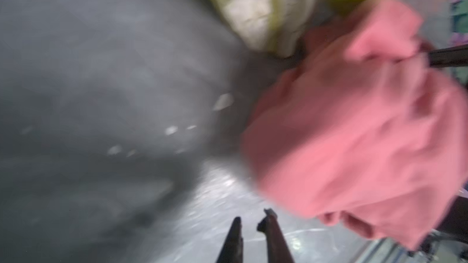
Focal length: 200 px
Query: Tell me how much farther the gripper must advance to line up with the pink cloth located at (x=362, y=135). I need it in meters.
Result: 0.026 m
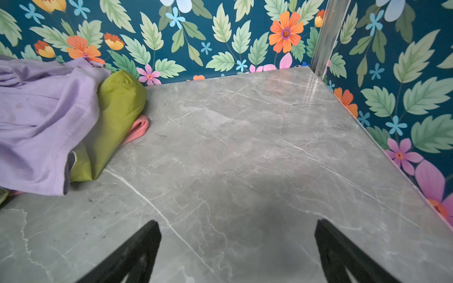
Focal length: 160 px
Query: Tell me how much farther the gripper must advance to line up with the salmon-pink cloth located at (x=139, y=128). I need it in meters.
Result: 0.221 m
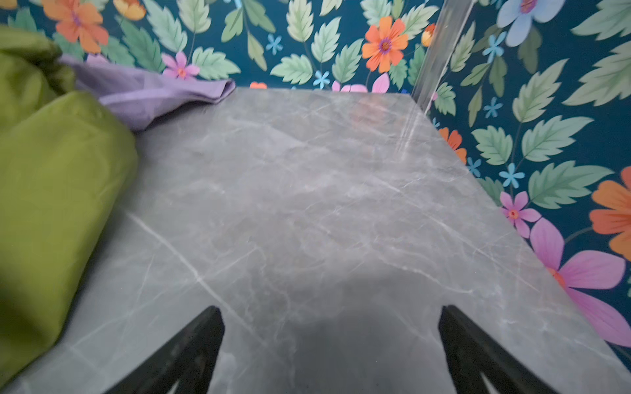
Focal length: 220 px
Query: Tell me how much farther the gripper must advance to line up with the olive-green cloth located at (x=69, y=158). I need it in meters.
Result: 0.109 m
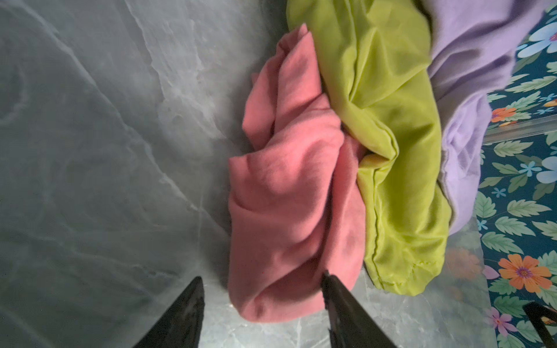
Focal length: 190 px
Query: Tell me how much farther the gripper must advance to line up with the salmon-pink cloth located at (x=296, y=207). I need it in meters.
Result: 0.023 m
